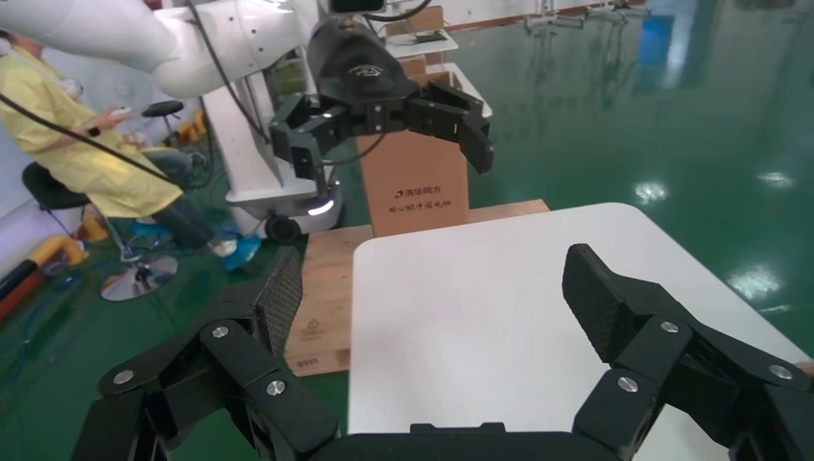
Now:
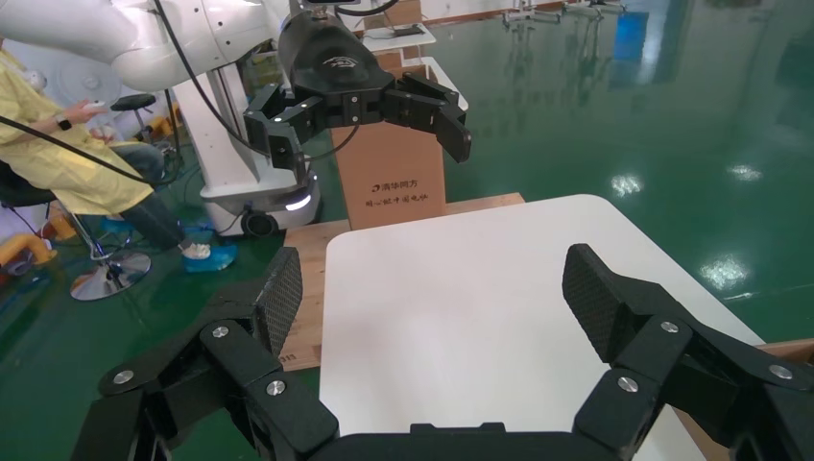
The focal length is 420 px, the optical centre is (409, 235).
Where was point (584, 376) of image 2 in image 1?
hidden
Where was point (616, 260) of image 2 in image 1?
[644, 270]
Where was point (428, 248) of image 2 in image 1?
[452, 255]
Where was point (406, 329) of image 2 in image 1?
[431, 337]
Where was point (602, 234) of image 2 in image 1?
[629, 244]
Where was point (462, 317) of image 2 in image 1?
[487, 325]
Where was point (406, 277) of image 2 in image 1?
[431, 284]
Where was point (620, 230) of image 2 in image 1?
[648, 239]
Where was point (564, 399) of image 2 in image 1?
hidden
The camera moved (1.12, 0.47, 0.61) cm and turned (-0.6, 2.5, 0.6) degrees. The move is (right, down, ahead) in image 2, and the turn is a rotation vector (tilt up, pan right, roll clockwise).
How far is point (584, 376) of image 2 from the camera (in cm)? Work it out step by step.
In image 1: hidden, so can't triangulate
Depth by eye ≈ 51.0 cm
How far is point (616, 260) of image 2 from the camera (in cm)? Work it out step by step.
In image 1: (644, 270)
Lens distortion: small
Corrected for the turn = (644, 270) rotated by (0.6, -2.5, -0.6) degrees = (621, 263)
Shift in x = 621 - 616 = 5 px, too small to triangulate
Depth by eye ≈ 66.0 cm
